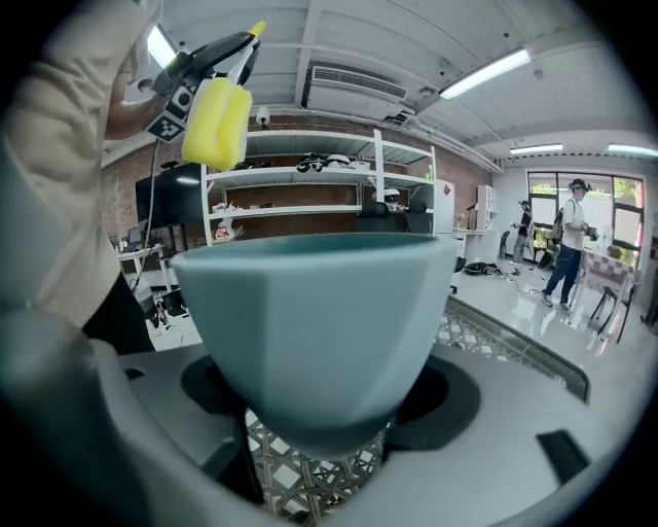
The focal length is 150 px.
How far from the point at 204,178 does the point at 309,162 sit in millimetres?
1158

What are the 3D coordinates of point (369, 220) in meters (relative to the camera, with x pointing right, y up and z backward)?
(0.485, 0.435, -1.703)

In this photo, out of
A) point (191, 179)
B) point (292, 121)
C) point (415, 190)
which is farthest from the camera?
point (415, 190)

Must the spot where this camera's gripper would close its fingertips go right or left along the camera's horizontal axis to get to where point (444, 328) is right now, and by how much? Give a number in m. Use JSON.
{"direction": "right", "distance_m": 0.272}

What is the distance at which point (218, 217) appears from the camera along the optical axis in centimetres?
140.0

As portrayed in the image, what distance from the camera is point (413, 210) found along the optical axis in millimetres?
1700

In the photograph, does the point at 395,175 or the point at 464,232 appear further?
the point at 464,232

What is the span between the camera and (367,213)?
1710mm

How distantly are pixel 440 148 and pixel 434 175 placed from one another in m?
1.616

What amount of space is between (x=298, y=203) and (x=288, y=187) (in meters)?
0.270

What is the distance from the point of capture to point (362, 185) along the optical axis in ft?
7.399

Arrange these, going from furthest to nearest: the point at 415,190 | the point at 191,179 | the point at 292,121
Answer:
the point at 415,190 > the point at 292,121 > the point at 191,179

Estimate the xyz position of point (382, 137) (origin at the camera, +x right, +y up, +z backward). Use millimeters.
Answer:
(978, 2124, -2211)

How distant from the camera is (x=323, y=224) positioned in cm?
236.1

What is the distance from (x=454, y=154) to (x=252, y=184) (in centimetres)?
436.0

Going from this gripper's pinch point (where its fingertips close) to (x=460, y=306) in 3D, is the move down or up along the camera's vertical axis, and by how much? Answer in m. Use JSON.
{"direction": "down", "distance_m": 0.076}

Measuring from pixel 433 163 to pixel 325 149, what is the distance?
1.592m

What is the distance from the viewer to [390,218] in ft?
5.799

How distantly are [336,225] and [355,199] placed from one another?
523mm

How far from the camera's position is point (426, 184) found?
2.026 meters

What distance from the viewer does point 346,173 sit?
1640 millimetres

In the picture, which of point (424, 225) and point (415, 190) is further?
point (415, 190)

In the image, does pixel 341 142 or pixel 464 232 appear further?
pixel 464 232

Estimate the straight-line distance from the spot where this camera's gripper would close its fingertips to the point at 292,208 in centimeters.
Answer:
165.4

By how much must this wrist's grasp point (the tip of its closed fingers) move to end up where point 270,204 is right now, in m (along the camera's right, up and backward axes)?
(-0.688, 0.731, -1.696)

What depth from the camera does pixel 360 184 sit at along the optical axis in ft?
7.386

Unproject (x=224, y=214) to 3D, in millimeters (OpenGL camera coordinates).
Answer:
(-1062, 460, -1407)
